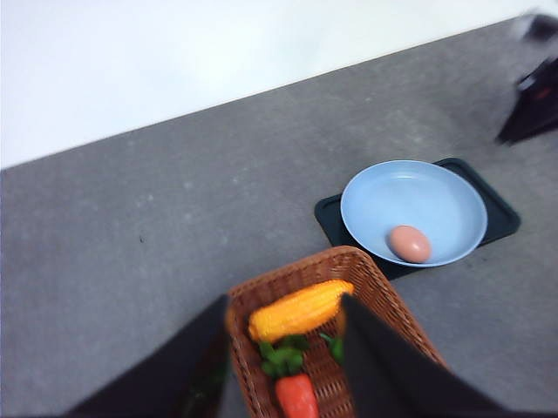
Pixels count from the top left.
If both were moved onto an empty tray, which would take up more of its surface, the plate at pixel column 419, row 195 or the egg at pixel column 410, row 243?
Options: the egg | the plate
the plate

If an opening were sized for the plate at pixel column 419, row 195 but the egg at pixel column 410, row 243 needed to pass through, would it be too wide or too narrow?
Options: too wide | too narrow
too wide

